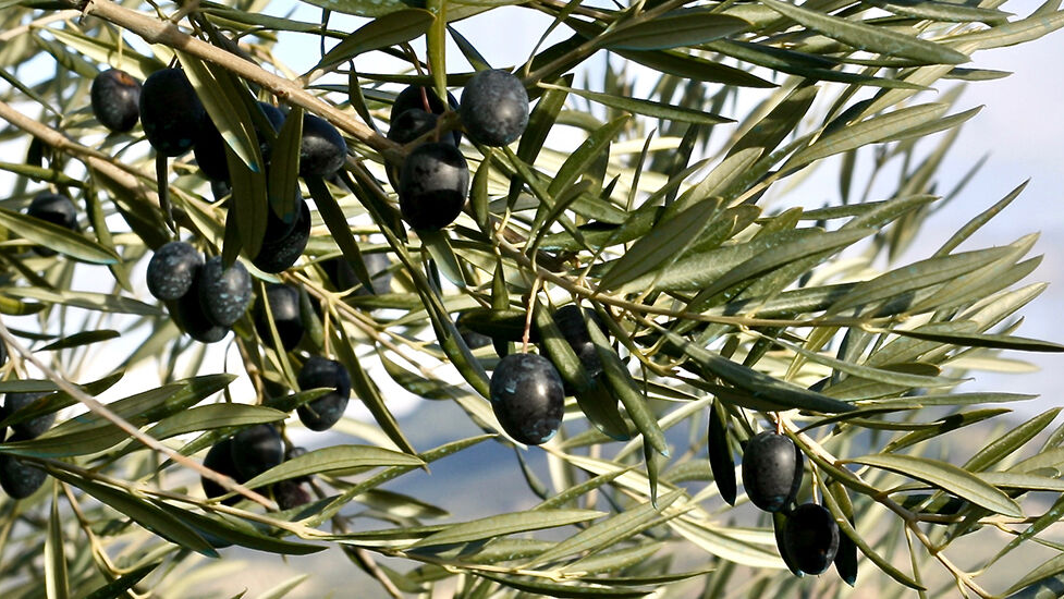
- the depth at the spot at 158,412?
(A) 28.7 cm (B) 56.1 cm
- (B)
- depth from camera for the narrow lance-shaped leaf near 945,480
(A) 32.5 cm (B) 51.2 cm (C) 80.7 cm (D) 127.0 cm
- (B)
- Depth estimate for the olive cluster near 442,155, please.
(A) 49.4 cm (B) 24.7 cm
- (A)
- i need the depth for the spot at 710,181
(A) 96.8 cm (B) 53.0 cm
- (B)
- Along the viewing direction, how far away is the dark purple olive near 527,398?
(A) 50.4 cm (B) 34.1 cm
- (A)
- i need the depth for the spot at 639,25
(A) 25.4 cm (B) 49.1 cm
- (B)
